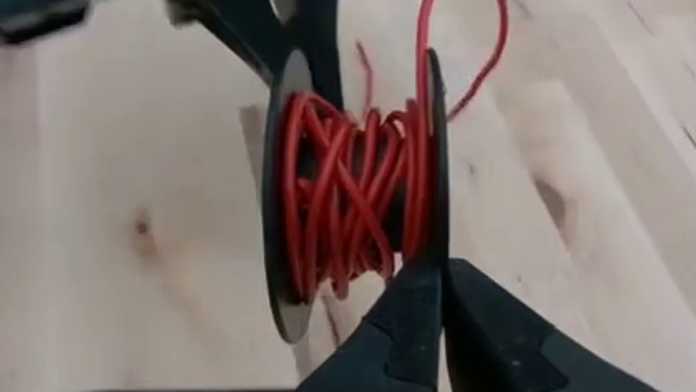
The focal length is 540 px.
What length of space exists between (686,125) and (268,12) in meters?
0.240

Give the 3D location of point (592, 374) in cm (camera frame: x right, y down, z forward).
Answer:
(2.7, 2.0, 5.9)

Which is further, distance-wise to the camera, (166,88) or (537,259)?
(166,88)

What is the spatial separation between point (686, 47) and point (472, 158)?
170 millimetres

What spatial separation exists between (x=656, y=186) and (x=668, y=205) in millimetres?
11

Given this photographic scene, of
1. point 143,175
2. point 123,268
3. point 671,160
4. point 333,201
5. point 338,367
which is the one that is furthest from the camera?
point 671,160

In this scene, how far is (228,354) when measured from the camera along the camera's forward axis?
0.218 m

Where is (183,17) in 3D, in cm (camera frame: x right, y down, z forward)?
(-5.8, -6.4, 19.6)

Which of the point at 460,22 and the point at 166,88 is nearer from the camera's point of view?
the point at 166,88

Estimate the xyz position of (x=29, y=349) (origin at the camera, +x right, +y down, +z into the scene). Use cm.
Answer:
(-12.1, 5.9, 21.6)

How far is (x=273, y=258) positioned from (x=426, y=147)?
3.9 centimetres

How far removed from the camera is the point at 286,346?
8.67 inches

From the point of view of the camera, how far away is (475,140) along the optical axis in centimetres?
27.1

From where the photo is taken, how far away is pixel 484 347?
7.0cm

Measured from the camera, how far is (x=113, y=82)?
0.904ft

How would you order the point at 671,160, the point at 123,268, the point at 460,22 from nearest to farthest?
the point at 123,268, the point at 671,160, the point at 460,22

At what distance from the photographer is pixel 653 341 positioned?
0.747 feet

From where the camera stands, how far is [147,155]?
25.7cm

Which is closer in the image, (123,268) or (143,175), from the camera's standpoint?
(123,268)

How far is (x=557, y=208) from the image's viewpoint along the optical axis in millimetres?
256

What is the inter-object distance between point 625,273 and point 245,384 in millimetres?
175

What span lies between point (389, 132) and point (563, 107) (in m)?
0.199

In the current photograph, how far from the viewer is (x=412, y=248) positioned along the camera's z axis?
11.0cm
